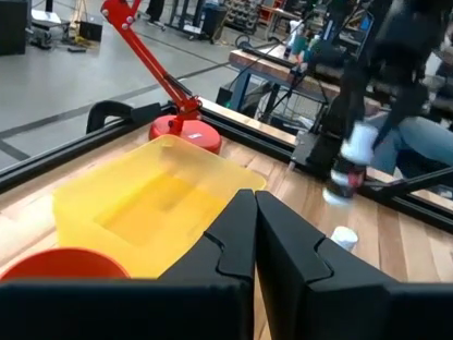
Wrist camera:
gap fingertips the bottle at pixel (351, 159): 32.5 centimetres.
the tray at pixel (154, 197) z-depth: 53.4 centimetres.
